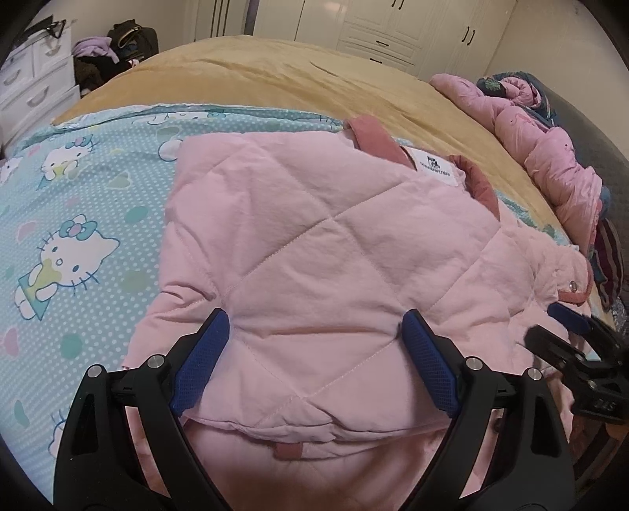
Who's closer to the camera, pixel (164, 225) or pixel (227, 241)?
pixel (227, 241)
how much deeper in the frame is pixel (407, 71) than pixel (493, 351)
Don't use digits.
one hundred sixty-nine centimetres
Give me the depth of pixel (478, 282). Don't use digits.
twelve centimetres
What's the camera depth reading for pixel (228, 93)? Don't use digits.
thirty-four centimetres
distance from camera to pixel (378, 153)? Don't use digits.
twenty-two centimetres
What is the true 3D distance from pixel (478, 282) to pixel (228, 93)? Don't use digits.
forty-four centimetres
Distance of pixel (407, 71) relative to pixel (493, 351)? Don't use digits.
two hundred sixty-two centimetres
